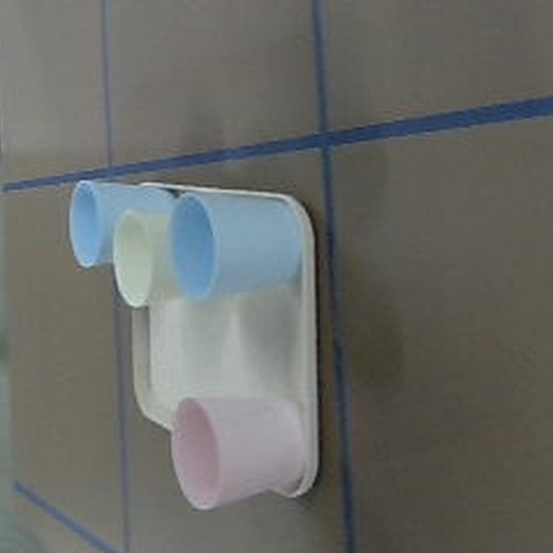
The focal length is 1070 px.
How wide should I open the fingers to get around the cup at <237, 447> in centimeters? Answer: 6.6 centimeters
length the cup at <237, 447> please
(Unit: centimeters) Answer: 9.7 centimeters
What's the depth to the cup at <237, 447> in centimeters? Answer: 72.4 centimeters
